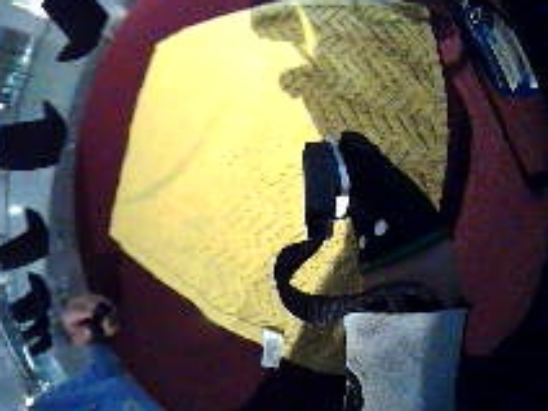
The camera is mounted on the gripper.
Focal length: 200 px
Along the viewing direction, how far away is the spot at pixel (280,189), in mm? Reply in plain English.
The spot at pixel (280,189) sits 130 mm from the camera.

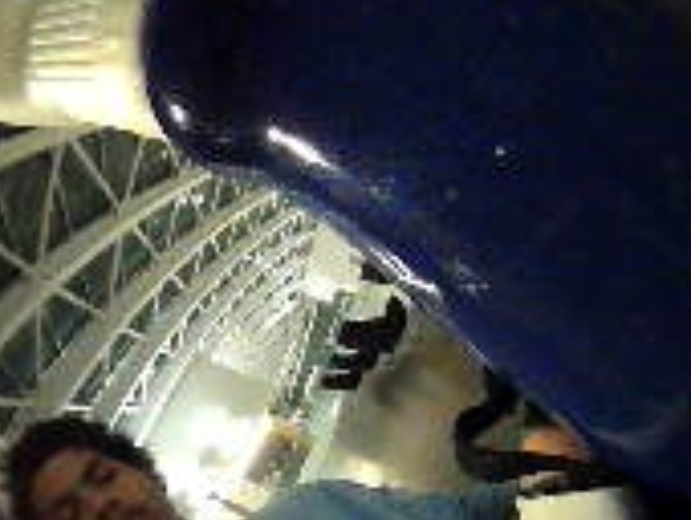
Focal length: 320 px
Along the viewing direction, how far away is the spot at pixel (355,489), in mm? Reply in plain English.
The spot at pixel (355,489) sits 414 mm from the camera.

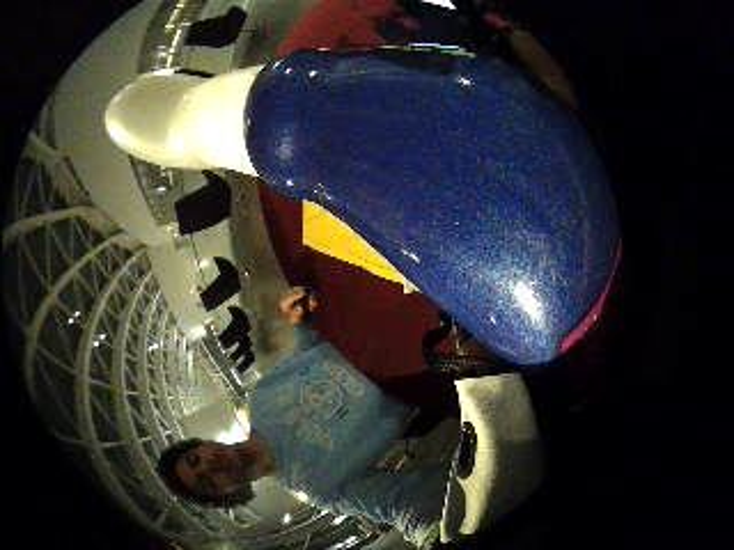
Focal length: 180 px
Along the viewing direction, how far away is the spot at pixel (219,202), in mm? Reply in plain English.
The spot at pixel (219,202) sits 1920 mm from the camera.

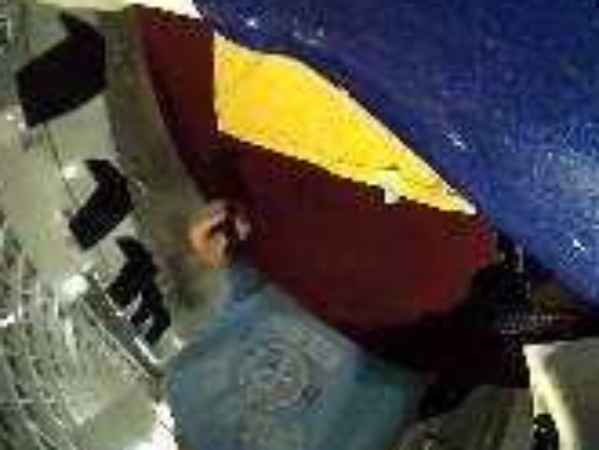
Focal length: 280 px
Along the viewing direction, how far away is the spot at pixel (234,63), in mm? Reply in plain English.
The spot at pixel (234,63) sits 262 mm from the camera.

